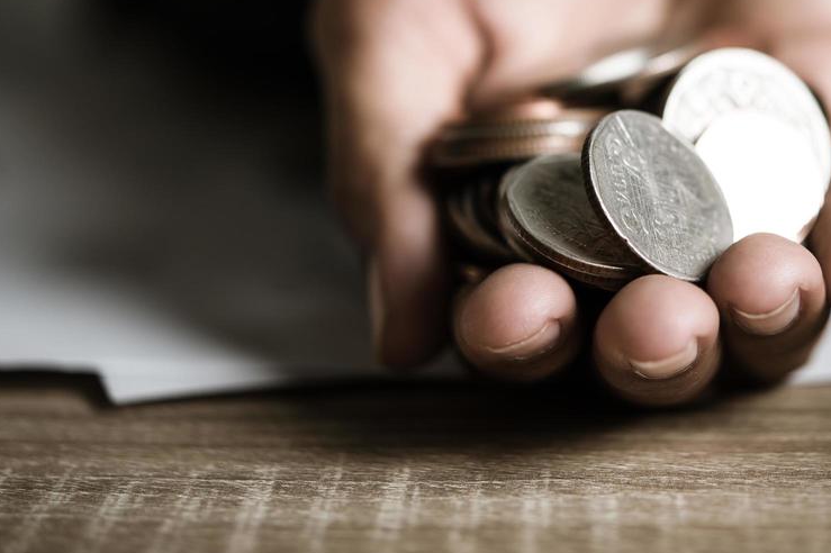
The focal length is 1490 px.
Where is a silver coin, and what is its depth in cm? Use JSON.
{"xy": [747, 91], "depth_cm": 22.5}
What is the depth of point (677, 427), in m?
0.203
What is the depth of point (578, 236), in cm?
19.9
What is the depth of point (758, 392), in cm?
21.3
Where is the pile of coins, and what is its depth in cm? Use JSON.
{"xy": [635, 166], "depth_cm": 20.1}
